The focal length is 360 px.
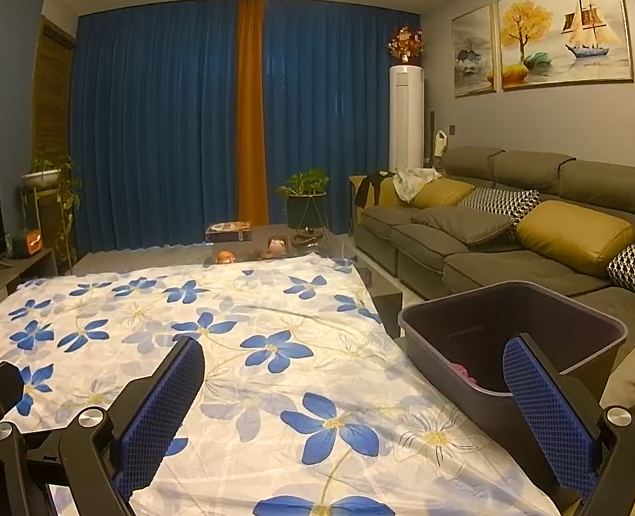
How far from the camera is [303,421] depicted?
0.317 metres

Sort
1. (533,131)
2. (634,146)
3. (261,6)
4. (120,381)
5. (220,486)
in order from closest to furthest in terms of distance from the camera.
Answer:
(220,486) → (120,381) → (634,146) → (533,131) → (261,6)

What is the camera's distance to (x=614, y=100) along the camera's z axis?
1387 mm

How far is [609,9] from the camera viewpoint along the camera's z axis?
3.934 feet

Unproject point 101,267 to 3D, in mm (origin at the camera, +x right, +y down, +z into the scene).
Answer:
(-1839, 102, 2707)

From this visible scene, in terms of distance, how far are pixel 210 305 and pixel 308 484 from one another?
397mm

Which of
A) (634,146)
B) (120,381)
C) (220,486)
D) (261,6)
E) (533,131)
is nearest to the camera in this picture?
(220,486)

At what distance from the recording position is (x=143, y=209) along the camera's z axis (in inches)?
123.40

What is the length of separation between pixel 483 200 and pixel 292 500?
7.375 feet

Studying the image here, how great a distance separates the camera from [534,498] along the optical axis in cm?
20.0

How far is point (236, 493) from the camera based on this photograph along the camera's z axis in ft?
0.763

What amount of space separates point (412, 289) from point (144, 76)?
295.3 centimetres

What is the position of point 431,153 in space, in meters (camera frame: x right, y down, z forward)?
(1.121, -1.036, 3.406)

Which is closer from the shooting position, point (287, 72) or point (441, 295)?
point (441, 295)

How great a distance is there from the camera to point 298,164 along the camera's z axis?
3372 mm

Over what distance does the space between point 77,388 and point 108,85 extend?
3401 millimetres

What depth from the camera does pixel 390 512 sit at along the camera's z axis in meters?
0.213

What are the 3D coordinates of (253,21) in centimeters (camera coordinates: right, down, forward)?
(-66.2, -221.8, 290.5)

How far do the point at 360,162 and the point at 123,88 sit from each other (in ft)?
8.039

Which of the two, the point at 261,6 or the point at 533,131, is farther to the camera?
the point at 261,6

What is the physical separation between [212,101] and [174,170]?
0.714 m

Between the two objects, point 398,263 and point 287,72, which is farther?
point 287,72

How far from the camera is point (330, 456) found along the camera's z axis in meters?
0.273
